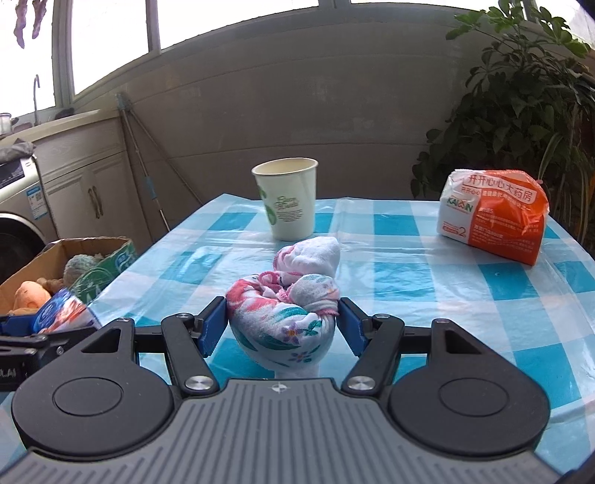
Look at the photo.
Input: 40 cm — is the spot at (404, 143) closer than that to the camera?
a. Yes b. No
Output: b
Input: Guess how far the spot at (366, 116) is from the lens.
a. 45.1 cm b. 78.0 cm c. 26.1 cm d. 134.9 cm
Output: b
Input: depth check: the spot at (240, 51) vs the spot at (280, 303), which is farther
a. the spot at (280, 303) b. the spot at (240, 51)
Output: b
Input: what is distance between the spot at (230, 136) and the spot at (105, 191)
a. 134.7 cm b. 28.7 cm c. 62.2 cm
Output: c
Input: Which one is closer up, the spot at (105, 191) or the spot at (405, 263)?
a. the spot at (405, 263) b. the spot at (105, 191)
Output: a
